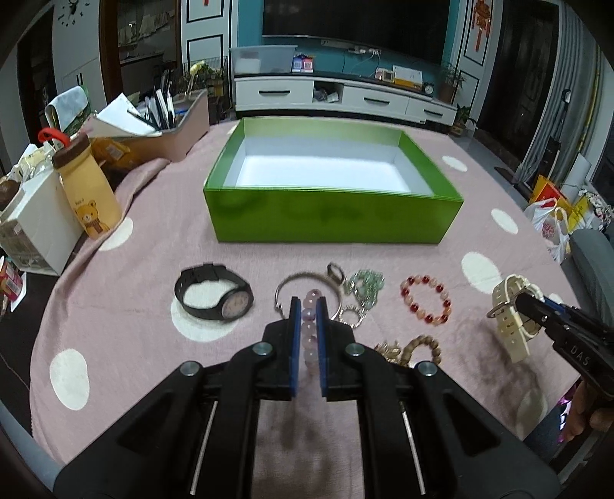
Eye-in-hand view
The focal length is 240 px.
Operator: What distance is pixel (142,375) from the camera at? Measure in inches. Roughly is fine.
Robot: I'd estimate 6 in.
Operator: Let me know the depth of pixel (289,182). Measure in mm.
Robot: Close to 330 mm.
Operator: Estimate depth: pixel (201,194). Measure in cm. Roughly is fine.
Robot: About 31 cm from the camera.
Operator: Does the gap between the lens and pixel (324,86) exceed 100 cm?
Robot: Yes.
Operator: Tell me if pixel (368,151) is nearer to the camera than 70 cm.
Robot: Yes.
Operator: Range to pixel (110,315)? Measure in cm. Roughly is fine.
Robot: 17 cm or so.
